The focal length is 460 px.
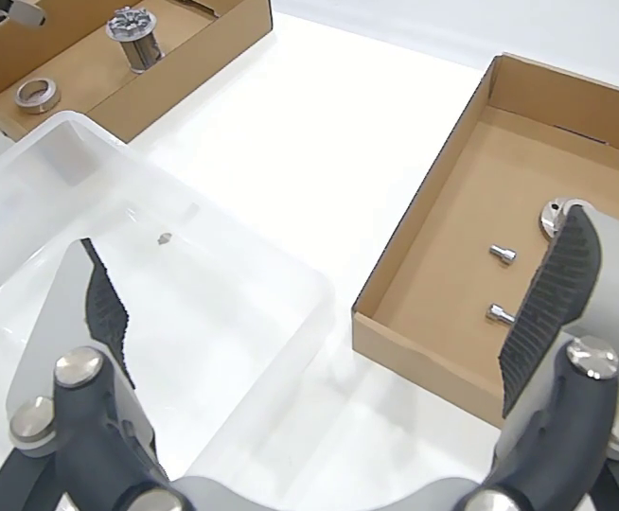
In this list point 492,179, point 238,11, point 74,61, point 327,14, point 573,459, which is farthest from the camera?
point 327,14

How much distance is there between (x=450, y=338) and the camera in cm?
35.3

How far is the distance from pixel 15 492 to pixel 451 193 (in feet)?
1.25

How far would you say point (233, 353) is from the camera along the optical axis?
0.37 metres

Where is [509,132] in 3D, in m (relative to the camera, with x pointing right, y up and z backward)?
(0.199, 0.118, -0.426)

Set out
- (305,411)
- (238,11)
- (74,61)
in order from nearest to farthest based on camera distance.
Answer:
(305,411) < (238,11) < (74,61)

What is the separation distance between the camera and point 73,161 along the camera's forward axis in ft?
1.34

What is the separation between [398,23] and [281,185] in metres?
1.00

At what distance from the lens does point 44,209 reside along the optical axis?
416 mm

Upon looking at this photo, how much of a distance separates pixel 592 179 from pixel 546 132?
6.4cm

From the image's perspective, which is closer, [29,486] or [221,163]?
[29,486]

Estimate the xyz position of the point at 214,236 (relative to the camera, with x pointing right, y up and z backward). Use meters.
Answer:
(-0.081, 0.015, -0.394)

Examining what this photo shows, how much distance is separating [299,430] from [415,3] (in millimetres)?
1267

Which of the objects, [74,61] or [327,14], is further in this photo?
[327,14]

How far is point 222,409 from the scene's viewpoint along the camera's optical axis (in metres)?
0.35

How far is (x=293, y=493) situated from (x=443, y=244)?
0.700 feet

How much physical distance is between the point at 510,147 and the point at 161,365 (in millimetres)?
362

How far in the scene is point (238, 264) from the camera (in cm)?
40.0

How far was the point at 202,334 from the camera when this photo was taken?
1.247 ft

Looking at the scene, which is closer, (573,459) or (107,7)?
(573,459)

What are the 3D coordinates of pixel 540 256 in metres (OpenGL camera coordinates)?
(0.192, -0.004, -0.368)

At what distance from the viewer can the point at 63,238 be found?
0.43 m

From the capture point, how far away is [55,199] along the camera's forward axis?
419 mm
